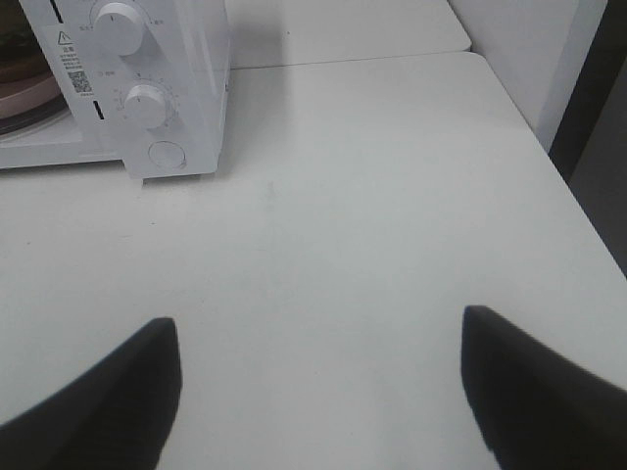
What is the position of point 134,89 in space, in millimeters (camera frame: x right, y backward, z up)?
(-157, -433, 112)

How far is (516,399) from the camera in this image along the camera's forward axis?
93 mm

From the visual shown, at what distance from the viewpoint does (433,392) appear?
0.369 m

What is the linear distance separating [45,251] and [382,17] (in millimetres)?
584

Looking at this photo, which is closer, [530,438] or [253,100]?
[530,438]

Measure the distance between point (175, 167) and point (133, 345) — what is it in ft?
1.410

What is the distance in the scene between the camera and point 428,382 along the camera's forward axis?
37.3 cm

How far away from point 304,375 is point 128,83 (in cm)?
29.1

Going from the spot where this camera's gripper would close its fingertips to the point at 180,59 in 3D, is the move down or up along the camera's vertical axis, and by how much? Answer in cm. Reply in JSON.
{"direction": "up", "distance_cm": 17.5}

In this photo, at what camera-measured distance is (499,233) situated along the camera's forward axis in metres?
0.469

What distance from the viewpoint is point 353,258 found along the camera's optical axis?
45.6cm

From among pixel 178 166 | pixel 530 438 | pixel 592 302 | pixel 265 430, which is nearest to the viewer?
pixel 530 438

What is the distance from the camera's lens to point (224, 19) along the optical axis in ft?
2.097

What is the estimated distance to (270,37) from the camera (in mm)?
738

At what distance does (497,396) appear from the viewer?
3.98 inches

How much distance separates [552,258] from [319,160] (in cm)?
25.4

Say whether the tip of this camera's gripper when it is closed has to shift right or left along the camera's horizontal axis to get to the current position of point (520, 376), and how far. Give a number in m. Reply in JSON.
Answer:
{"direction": "right", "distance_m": 0.033}

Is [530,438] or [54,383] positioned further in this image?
[54,383]

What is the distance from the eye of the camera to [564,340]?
1.289 feet

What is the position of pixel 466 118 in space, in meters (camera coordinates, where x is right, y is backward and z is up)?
(0.183, -0.591, 0.119)

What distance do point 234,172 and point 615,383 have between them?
397 mm

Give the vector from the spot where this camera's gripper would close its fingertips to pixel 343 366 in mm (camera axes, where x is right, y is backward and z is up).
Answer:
(18, -269, -78)

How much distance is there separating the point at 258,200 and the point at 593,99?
3.243ft

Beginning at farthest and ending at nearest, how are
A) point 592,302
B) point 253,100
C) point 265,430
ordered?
point 253,100 > point 592,302 > point 265,430

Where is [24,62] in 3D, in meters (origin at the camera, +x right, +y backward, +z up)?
(-0.306, -0.524, 0.165)

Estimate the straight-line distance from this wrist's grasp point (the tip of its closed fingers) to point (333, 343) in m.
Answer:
0.290

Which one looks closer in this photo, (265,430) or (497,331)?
(497,331)
